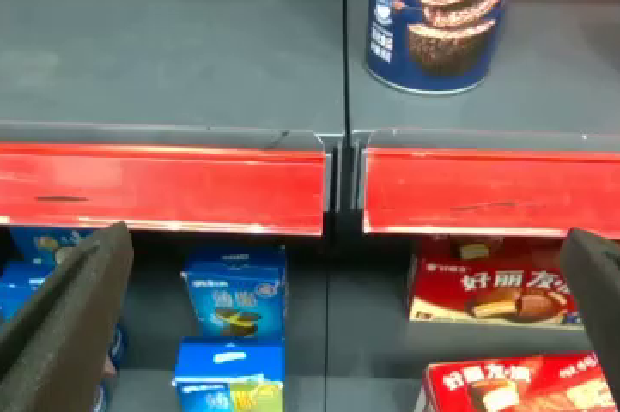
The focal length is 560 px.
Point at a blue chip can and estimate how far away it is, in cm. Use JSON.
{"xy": [440, 16], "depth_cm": 24.9}
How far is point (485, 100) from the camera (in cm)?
27.6
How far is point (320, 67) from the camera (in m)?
0.29
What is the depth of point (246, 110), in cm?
27.2
